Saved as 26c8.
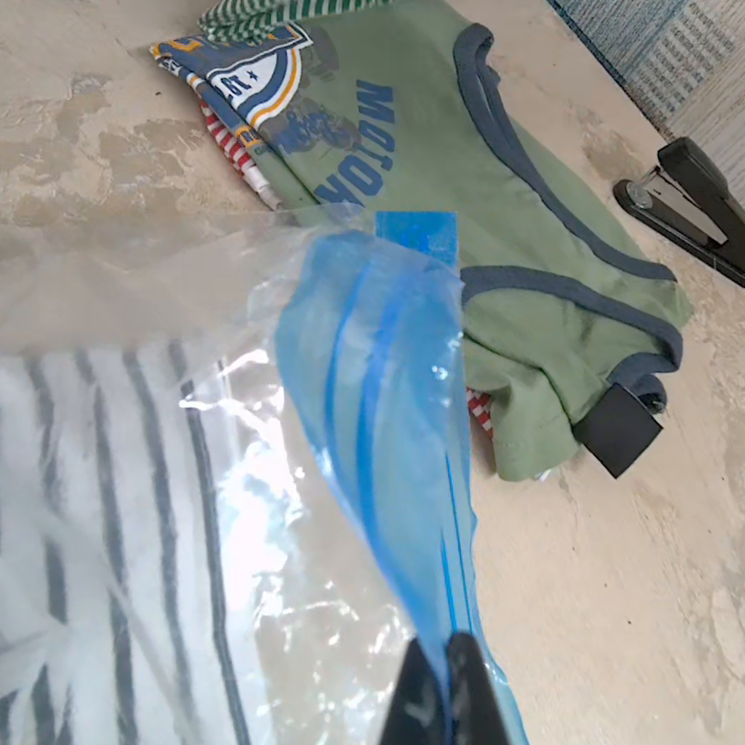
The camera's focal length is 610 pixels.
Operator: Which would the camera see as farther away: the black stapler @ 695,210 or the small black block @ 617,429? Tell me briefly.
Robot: Probably the black stapler.
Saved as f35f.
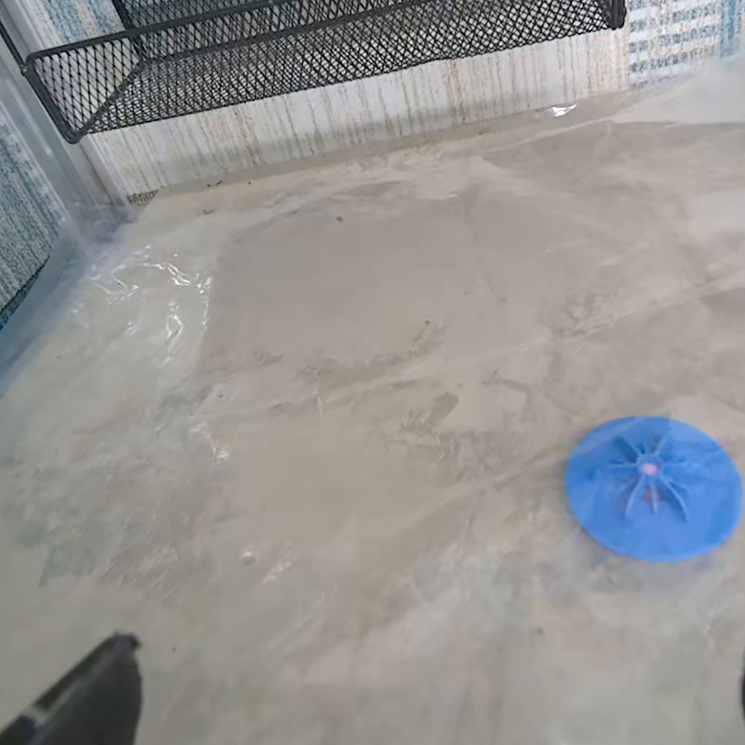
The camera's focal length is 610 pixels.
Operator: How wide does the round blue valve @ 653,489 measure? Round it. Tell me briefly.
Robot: Around 5 cm, I'd say.
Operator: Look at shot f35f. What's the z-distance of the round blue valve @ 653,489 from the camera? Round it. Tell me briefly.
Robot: It's roughly 19 cm from the lens.
